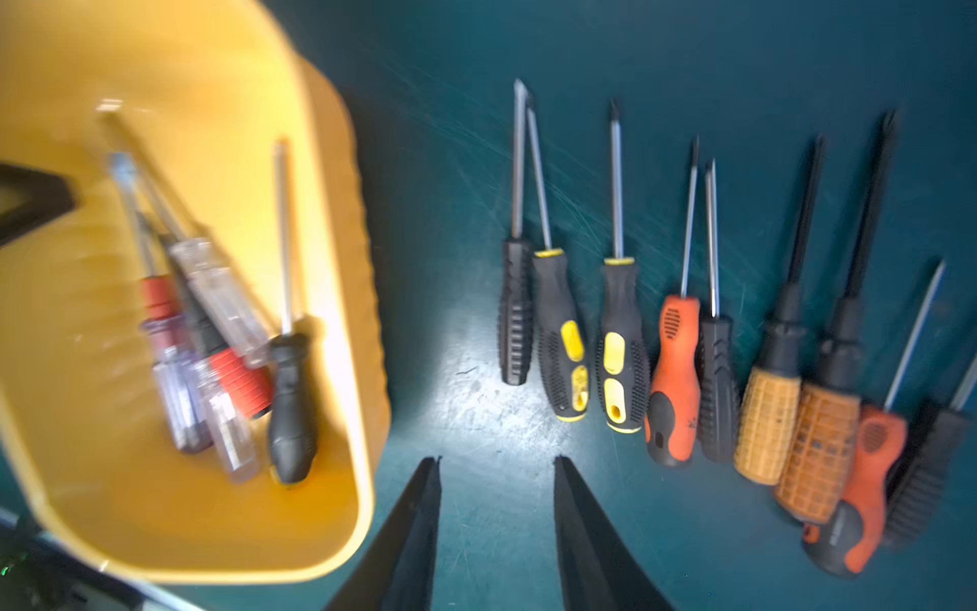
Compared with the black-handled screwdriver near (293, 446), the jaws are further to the right in the image.
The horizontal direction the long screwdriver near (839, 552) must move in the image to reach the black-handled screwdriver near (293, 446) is left.
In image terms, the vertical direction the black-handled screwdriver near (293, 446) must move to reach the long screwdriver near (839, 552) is down.
